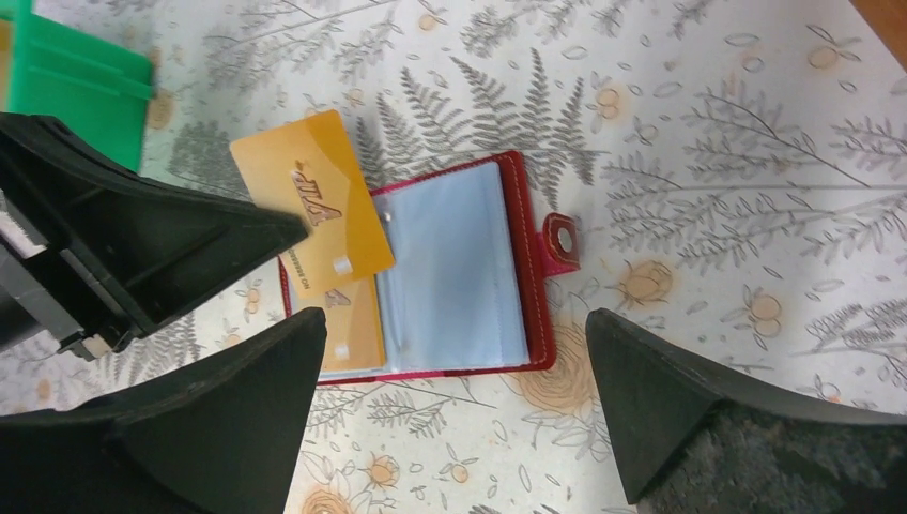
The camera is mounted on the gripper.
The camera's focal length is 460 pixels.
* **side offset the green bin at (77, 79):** 0.242 m to the left
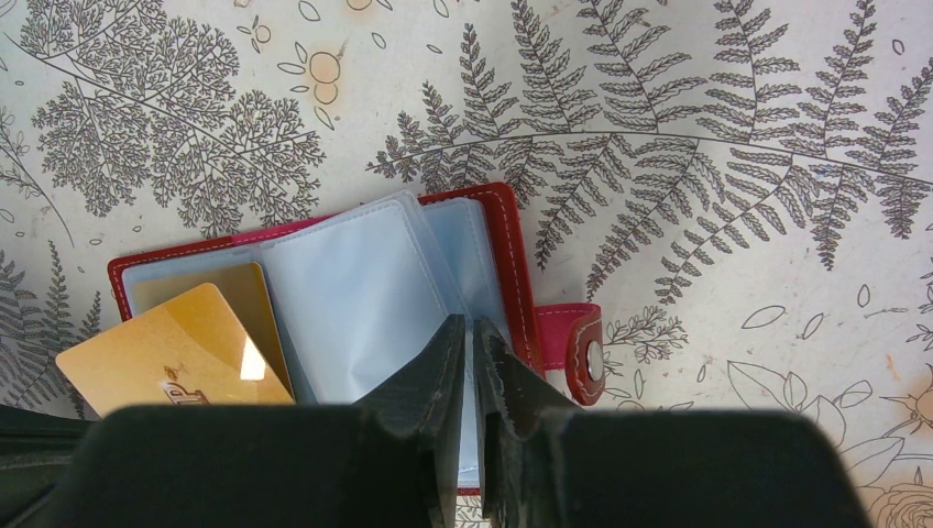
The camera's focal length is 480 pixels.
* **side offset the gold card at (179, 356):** 0.090 m to the left
